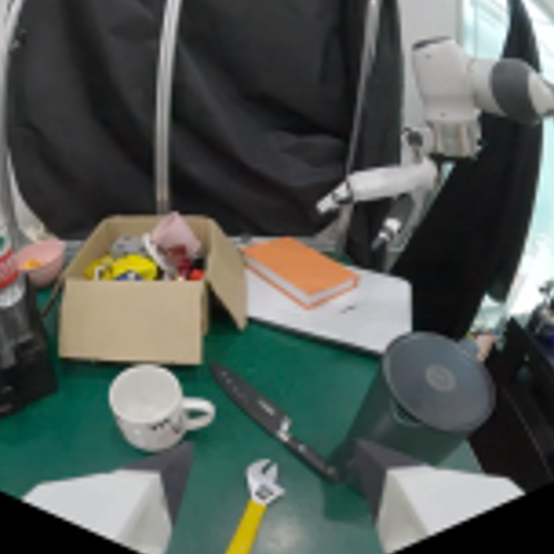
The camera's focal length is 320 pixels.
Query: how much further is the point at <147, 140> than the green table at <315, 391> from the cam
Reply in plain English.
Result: The extra depth of the point at <147, 140> over the green table at <315, 391> is 205 mm.
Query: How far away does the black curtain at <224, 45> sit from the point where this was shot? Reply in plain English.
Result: The black curtain at <224, 45> has a depth from the camera of 621 mm.
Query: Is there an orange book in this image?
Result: yes
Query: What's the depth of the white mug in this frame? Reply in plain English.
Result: The image puts the white mug at a depth of 388 mm.
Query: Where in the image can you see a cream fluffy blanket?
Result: The camera can't see the cream fluffy blanket from here.
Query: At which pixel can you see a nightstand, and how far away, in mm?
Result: I can't see the nightstand here.
